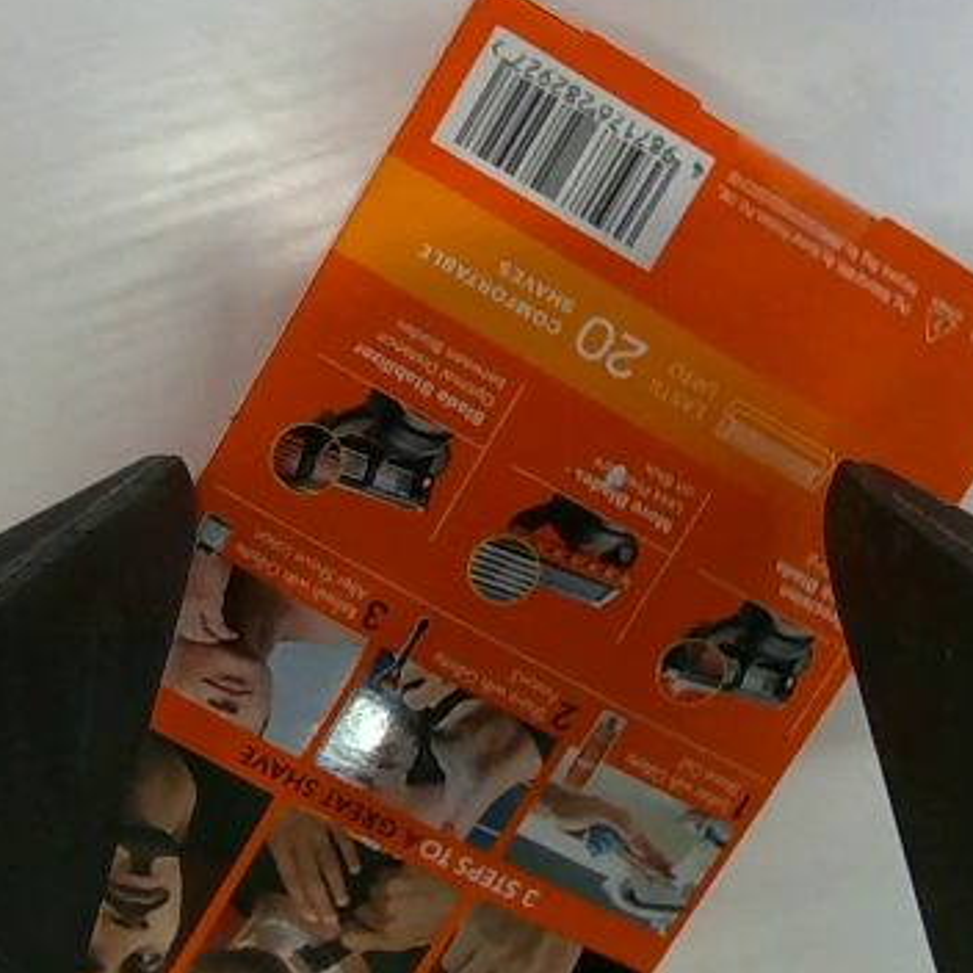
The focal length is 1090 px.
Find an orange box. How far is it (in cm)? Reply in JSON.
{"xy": [507, 659], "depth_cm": 15.6}
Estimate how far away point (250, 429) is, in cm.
15.0
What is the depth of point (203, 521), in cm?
15.2
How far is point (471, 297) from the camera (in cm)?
14.9
